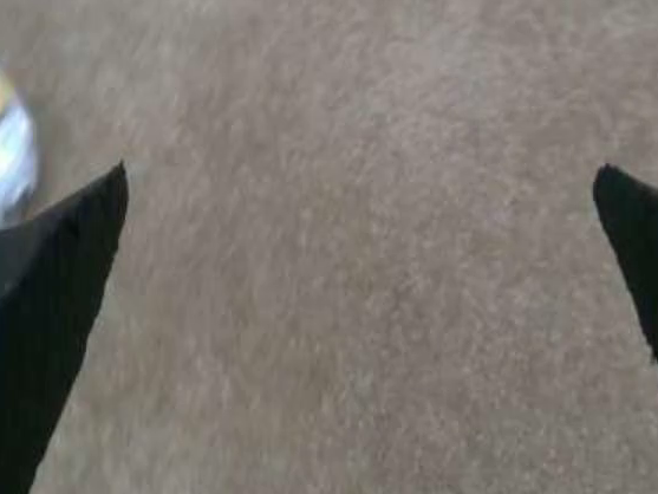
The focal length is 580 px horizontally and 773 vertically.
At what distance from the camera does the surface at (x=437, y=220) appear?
13.6 in
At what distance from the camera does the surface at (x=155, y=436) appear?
12.7 in
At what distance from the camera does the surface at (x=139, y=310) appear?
14.0 in
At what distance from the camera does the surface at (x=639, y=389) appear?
11.5 in
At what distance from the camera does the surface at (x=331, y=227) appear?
14.0 in
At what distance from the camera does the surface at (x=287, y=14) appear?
17.0 in
